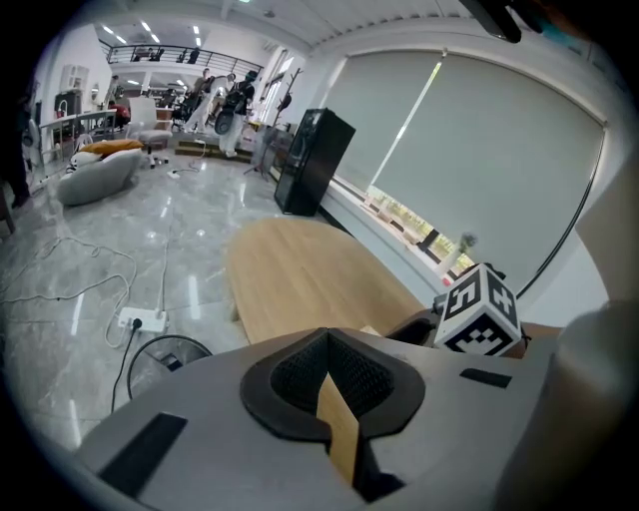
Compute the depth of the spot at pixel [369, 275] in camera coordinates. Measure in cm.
44.6
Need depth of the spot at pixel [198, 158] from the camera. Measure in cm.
178.3
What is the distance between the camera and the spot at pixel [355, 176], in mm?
1683
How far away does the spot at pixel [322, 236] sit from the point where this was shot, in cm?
51.1
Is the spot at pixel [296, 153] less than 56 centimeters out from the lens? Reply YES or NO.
NO
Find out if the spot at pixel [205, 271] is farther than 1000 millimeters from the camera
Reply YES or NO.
NO
